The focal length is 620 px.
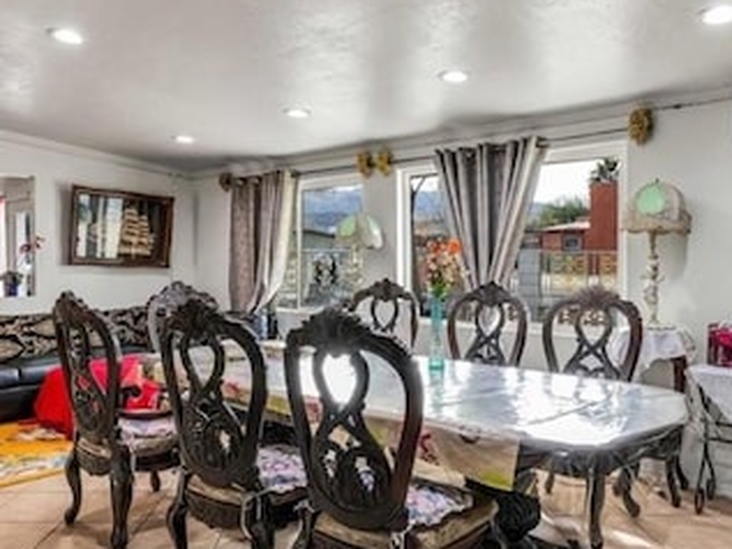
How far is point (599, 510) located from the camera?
2.70 meters

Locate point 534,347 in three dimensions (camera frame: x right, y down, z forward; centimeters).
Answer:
(113, 49, 422)

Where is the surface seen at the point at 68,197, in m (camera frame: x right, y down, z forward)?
(-2.66, -0.69, 5.50)

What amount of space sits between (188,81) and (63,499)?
234 cm

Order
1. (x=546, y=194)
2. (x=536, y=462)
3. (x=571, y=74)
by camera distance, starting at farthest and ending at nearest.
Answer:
(x=546, y=194) → (x=571, y=74) → (x=536, y=462)

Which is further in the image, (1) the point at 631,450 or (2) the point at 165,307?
(2) the point at 165,307

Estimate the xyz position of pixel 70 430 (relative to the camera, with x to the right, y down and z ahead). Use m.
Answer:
(-2.04, 1.08, 4.25)

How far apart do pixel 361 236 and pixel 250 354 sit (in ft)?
10.3

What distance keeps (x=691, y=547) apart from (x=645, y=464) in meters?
1.04

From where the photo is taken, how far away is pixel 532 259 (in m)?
4.45

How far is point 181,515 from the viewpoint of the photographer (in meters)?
2.35

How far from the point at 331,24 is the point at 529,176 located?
203cm

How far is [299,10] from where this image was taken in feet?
8.22

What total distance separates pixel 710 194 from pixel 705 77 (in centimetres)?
65

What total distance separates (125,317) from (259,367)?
4.25 m

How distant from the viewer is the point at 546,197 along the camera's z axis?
4384 mm

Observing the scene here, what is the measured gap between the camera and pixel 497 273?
4325 mm

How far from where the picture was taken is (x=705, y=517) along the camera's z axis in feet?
10.3

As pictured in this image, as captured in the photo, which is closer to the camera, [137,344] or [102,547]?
[102,547]

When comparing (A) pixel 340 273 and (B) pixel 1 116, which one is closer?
(B) pixel 1 116

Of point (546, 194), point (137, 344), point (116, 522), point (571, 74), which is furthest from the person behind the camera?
point (137, 344)

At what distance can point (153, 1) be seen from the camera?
2.43 m

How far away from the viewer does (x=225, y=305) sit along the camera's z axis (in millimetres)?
6327
